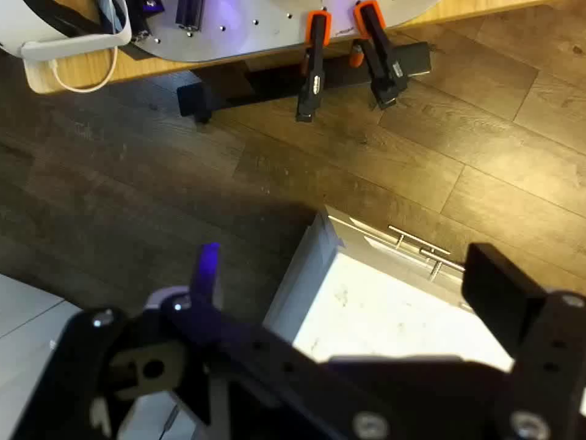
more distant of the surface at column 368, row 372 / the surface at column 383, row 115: the surface at column 383, row 115
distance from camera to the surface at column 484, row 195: 128.6 centimetres
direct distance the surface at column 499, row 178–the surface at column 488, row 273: 124.6 centimetres
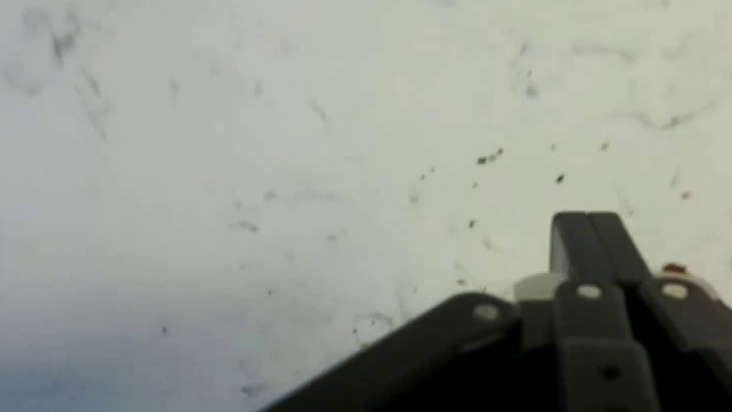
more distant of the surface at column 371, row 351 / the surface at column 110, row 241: the surface at column 110, row 241
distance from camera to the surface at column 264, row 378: 34.9 centimetres
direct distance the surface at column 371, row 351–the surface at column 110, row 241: 23.8 centimetres
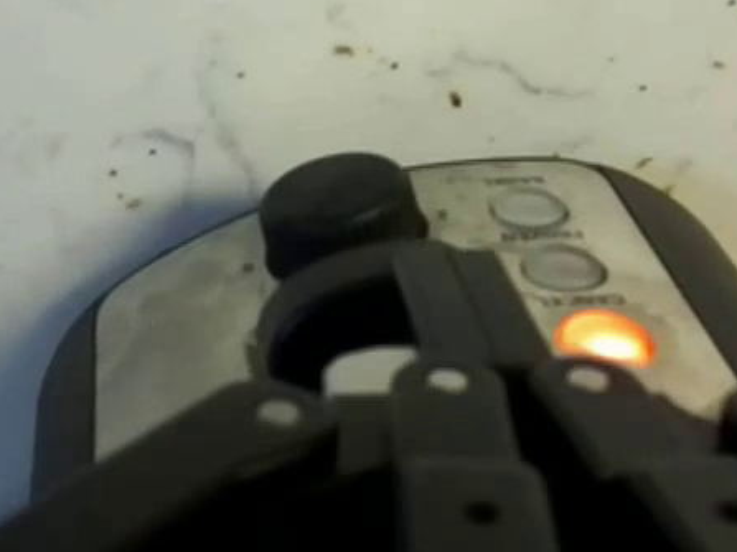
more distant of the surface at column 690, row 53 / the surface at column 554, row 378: the surface at column 690, row 53
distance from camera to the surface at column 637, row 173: 26.6 centimetres
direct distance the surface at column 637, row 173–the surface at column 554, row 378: 14.0 centimetres
